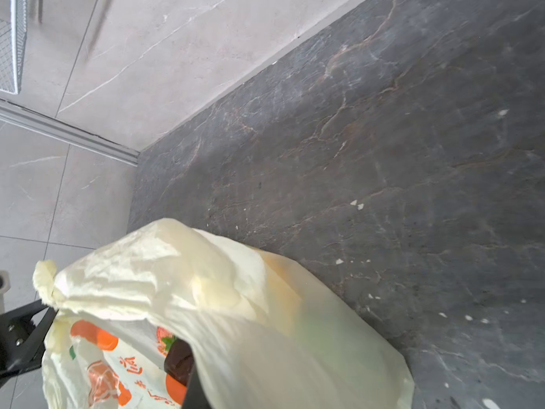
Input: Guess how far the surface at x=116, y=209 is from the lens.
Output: The surface at x=116, y=209 sits about 73.3 centimetres away.
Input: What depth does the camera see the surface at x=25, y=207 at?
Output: Estimated at 55.6 centimetres.
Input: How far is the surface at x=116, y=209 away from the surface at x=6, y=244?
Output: Around 27.9 centimetres, point to point.
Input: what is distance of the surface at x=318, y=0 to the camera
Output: It's 34.6 centimetres away.
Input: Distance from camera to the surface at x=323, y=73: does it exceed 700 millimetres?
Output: No.
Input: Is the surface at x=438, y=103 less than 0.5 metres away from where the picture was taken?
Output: Yes.
